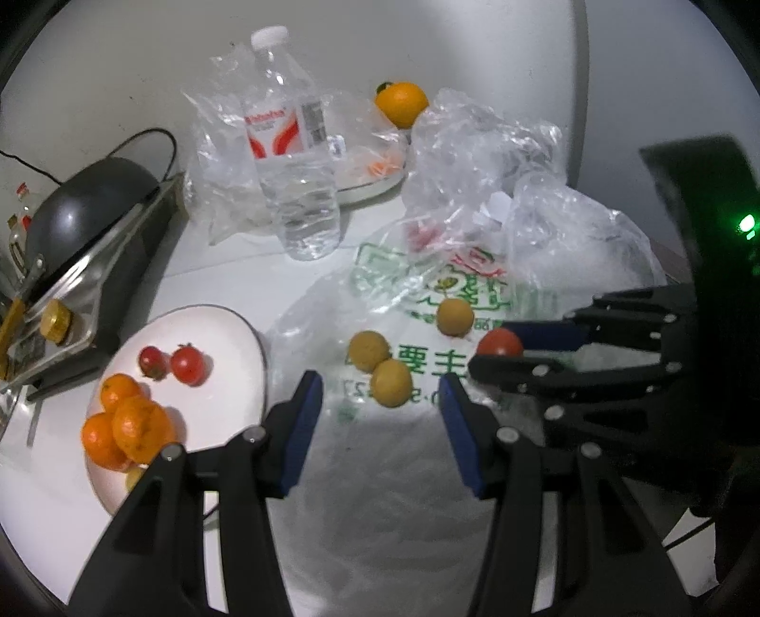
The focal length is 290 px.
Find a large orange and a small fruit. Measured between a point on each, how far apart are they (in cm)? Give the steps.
Large orange: at (143, 427), depth: about 11.6 cm
Small fruit: at (455, 318), depth: about 18.8 cm
Difference across the image: about 19.6 cm
Depth difference = 18.8 - 11.6 = 7.2 cm
Straight-line distance = sqrt(difference across the image^2 + depth difference^2) = sqrt(19.6^2 + 7.2^2) = 20.9 cm
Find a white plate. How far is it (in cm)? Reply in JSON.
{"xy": [209, 412], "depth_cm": 16.3}
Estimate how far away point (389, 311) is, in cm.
21.8
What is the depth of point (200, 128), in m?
0.255
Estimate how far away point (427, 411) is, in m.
0.162
